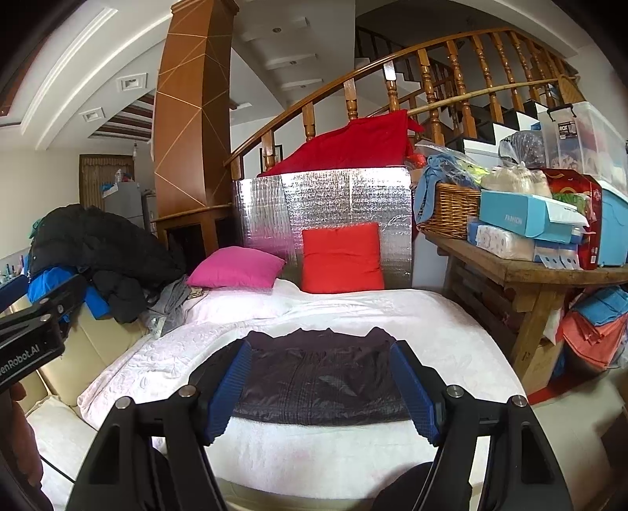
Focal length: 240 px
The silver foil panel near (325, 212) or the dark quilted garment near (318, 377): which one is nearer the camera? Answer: the dark quilted garment
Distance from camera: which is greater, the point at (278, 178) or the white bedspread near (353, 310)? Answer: the point at (278, 178)
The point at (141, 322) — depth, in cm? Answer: 77.7 centimeters
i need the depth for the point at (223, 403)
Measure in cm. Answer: 8.0 centimeters
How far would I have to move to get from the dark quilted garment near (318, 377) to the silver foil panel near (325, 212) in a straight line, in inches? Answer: 38.3 inches
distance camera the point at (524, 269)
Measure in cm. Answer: 45.1 centimeters
